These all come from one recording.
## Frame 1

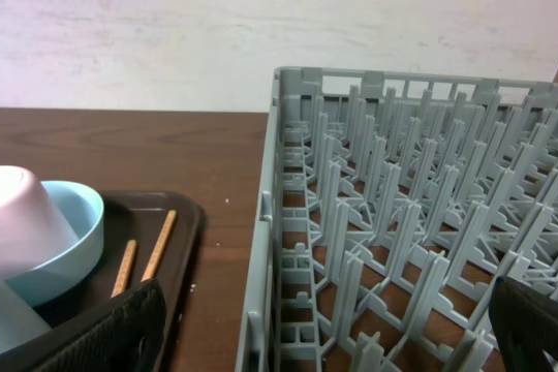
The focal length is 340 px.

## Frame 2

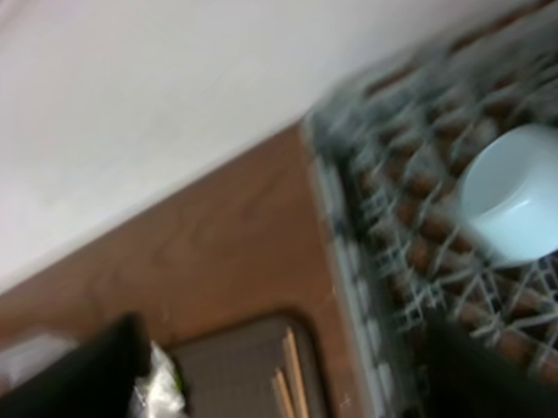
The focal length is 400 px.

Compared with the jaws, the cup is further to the right in the image.
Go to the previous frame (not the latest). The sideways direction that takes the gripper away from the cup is right.
